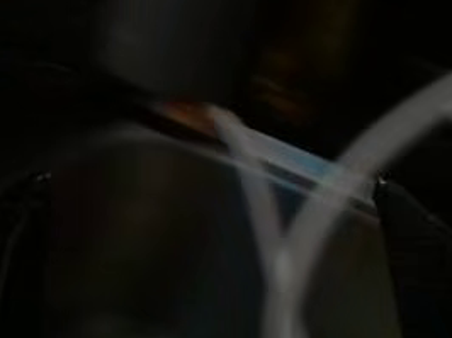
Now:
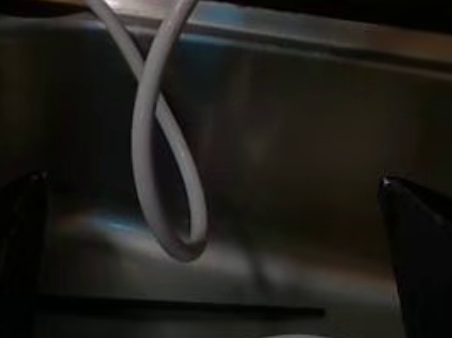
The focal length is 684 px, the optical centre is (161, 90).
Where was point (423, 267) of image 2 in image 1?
on the gripper
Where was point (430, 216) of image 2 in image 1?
on the gripper
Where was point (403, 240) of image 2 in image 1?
on the gripper
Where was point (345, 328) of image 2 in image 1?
out of view
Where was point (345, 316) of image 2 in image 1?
out of view
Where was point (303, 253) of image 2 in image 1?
out of view
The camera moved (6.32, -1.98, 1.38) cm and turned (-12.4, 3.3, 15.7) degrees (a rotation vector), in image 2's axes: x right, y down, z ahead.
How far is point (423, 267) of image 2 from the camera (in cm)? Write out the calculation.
In image 1: it moves with the camera, so can't triangulate
Depth ≈ 9.5 cm
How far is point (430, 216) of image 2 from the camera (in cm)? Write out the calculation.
In image 1: it moves with the camera, so can't triangulate
Depth ≈ 9.4 cm
